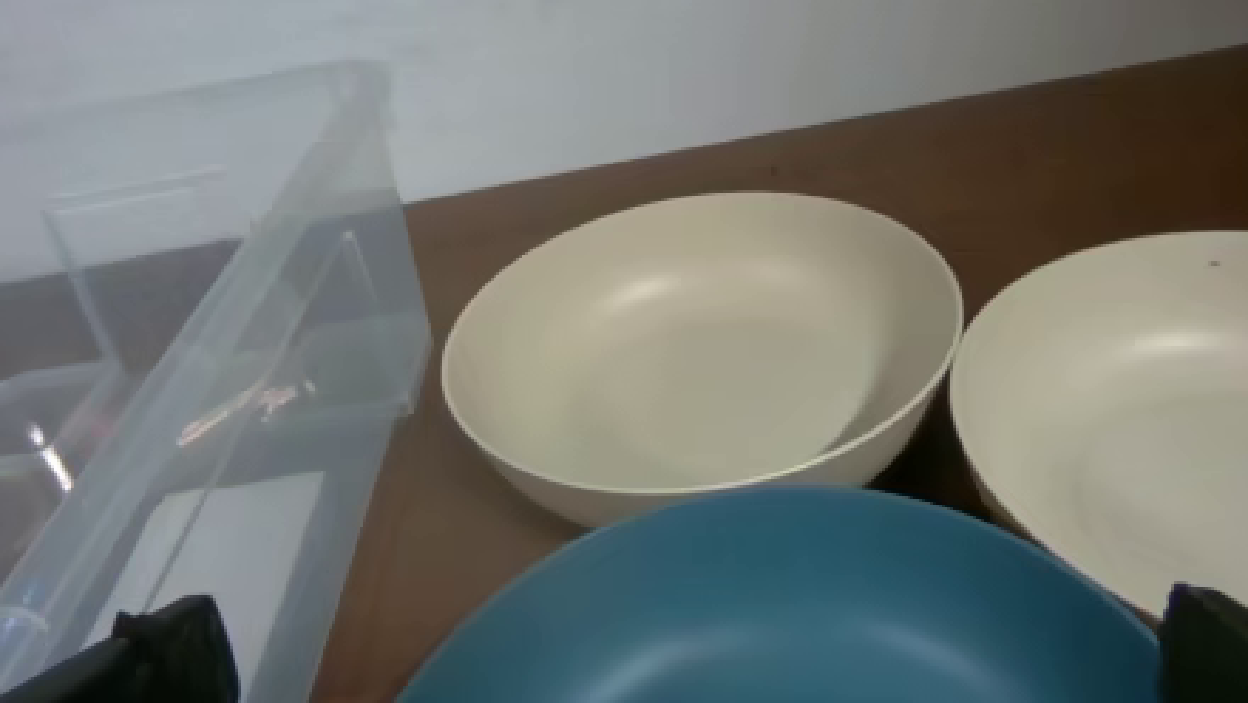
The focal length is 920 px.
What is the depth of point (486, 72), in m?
0.58
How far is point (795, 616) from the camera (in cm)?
27.6
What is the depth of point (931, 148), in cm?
56.8
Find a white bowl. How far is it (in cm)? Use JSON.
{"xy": [702, 352], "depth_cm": 42.4}
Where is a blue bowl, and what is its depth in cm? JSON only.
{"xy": [789, 653], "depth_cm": 27.3}
